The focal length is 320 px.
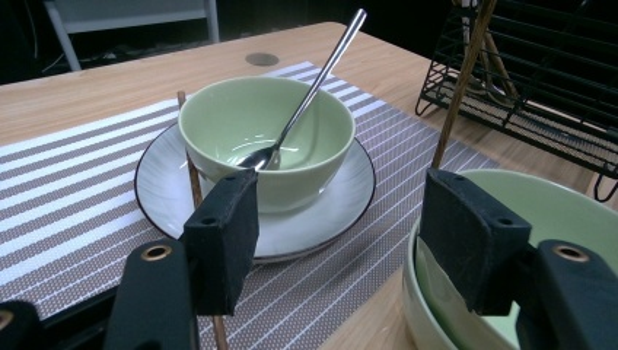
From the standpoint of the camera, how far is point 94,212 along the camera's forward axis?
225 millimetres

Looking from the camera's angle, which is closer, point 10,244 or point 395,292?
point 10,244

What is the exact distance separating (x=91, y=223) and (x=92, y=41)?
79.67 inches

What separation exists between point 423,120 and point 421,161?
0.317 feet

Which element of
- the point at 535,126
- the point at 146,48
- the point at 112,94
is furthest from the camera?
the point at 146,48

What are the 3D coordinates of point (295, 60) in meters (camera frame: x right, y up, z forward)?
(-0.026, 0.209, 0.578)

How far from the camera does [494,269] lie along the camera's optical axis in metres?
0.07

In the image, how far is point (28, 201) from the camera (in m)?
0.21

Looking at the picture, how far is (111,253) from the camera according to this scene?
0.675ft

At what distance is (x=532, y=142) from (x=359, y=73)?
280mm

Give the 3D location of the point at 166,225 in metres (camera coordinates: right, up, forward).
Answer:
(-0.098, -0.035, 0.218)

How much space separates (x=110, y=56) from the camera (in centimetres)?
175.9

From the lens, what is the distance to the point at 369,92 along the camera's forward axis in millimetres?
500

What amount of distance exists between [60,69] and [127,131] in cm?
163.6

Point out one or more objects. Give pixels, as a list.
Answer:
- bowl (266, 134)
- rack (553, 80)
- plate (166, 181)
- slanting chopstick (464, 72)

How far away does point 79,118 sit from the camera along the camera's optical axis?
0.30 m

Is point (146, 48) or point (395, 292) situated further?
point (146, 48)

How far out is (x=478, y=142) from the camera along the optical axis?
41.6cm
